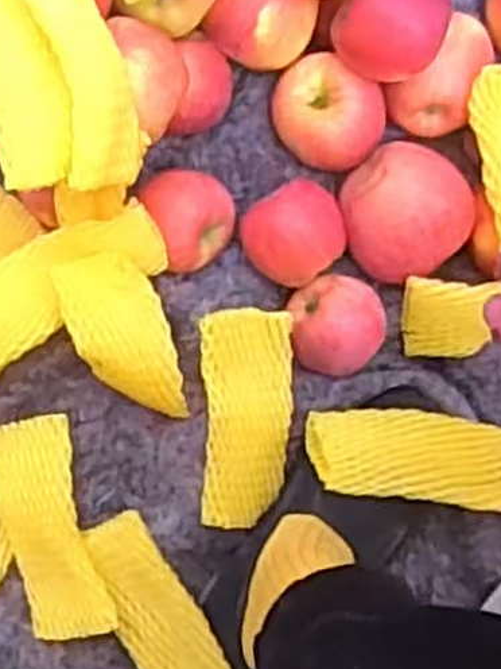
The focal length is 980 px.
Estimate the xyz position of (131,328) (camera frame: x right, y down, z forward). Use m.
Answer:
(-0.074, -0.004, 0.604)

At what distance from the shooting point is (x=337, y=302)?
0.67 metres

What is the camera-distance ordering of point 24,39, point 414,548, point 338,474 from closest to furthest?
point 24,39 < point 338,474 < point 414,548

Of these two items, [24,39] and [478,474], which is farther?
[478,474]

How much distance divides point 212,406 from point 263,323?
66 millimetres

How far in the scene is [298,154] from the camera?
0.68 metres

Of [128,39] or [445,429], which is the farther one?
[445,429]

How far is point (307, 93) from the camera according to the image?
67.1 cm

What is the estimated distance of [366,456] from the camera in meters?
0.67

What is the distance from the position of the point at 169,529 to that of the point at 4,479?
120 millimetres

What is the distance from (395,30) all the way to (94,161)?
8.83 inches

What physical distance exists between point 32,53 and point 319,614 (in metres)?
0.34

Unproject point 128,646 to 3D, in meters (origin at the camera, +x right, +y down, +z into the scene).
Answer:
(-0.082, 0.209, 0.664)

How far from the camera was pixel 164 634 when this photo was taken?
2.160 ft

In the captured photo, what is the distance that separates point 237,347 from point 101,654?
230 millimetres

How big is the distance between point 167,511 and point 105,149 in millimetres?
281

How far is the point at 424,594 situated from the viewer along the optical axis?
735 millimetres

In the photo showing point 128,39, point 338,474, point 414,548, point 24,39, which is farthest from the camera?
point 414,548

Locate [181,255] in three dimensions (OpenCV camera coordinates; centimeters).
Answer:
(-4.6, -5.3, 65.1)

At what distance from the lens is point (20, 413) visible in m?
0.67

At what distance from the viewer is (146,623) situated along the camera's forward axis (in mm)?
659

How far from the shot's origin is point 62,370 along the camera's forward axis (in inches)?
26.25

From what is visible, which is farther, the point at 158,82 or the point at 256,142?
the point at 256,142
